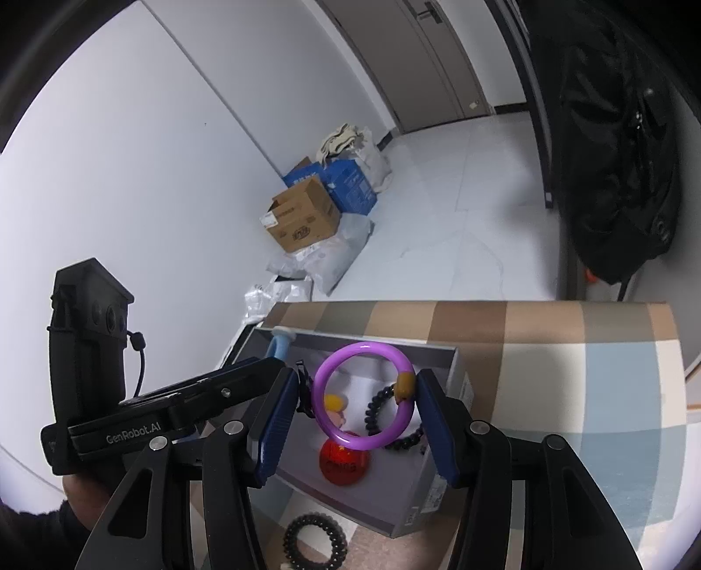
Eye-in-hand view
Q: If the robot picked up the box at (302,216) and carried it to the round badge, would that object end up farther from the camera or closer to it than where it started?
1) farther
2) closer
A: 2) closer
Q: Would the gripper, opening to 0.23 metres, be too small for the box at (302,216)?
1) Yes
2) No
A: 1) Yes
Q: The box at (302,216) stays where it is. Does the round badge need to move up or down in the image to get there?
1) down
2) up
A: 2) up
